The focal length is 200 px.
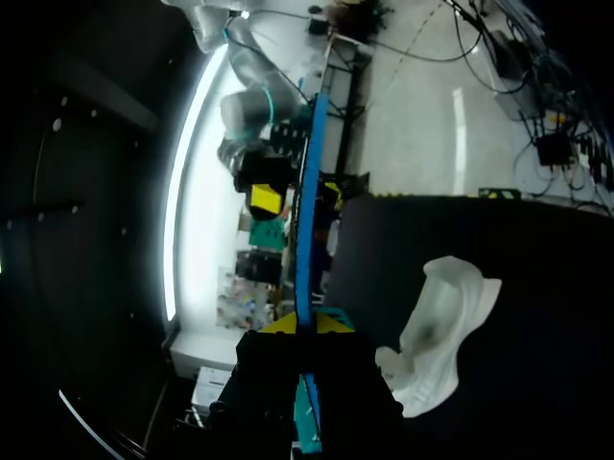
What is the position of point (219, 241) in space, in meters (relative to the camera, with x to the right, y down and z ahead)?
(-1.371, 0.107, 2.928)

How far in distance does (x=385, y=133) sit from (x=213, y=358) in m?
4.11

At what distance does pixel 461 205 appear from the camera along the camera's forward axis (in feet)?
0.88

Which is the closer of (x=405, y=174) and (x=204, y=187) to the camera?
(x=405, y=174)

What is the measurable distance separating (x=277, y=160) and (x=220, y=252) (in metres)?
2.99

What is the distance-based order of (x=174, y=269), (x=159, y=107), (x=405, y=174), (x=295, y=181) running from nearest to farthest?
1. (x=295, y=181)
2. (x=405, y=174)
3. (x=159, y=107)
4. (x=174, y=269)

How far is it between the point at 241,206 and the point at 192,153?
1.21m

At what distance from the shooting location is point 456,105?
0.93 m

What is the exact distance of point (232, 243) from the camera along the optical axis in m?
2.96

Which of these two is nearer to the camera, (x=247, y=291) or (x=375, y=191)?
(x=375, y=191)

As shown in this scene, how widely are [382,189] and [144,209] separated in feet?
10.70

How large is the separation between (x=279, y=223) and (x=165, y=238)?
5.436 feet

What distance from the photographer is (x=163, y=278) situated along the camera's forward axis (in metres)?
2.37

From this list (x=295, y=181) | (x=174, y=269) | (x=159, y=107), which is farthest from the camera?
(x=174, y=269)

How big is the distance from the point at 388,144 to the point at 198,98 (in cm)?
264.3

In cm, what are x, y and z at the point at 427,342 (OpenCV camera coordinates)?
(14.7, 13.2, 19.2)

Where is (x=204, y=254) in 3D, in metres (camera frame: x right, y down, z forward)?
(-1.644, 0.309, 2.933)

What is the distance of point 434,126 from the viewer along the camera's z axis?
1.20 metres

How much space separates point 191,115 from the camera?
2133 millimetres

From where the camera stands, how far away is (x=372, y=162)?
7.126 feet

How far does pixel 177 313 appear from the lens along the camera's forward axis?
305.6 centimetres

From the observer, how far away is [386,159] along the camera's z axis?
1.90 m
